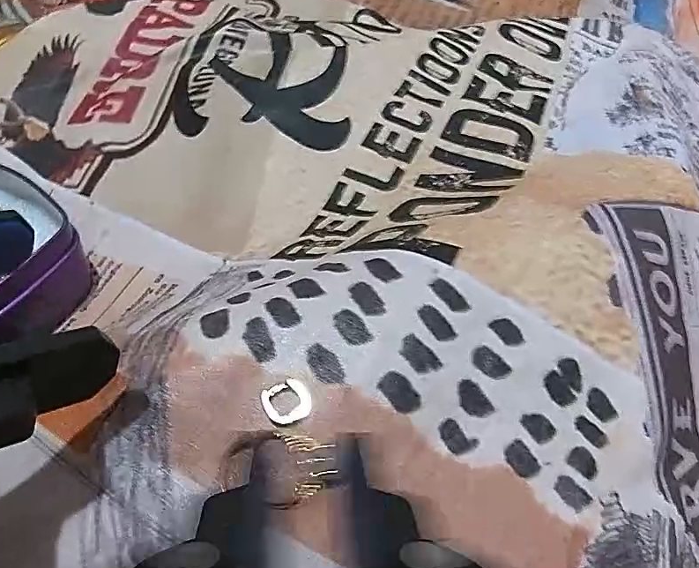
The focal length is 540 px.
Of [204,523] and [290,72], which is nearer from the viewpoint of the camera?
[204,523]

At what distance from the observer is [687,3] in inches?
19.11

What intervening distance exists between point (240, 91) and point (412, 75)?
3.39 inches

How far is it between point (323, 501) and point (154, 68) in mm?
243

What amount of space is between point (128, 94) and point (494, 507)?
25.2 centimetres

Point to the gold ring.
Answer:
(303, 473)

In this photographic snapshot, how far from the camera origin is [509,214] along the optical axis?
176 mm

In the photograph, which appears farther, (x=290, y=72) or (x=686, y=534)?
(x=290, y=72)

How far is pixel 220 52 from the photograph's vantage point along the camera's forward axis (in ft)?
0.886

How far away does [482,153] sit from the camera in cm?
23.1

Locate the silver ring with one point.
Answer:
(284, 400)

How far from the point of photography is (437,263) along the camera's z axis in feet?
0.511

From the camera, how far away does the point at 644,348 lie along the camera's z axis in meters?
0.149

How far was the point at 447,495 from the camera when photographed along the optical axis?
0.120 metres

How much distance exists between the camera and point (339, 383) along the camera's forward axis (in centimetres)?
13.5

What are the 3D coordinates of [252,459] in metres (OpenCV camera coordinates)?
(-0.021, 0.038, 0.114)

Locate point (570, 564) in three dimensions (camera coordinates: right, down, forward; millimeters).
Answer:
(55, 65, 110)

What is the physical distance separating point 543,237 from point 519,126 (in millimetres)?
97

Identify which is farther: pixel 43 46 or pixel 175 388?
pixel 43 46
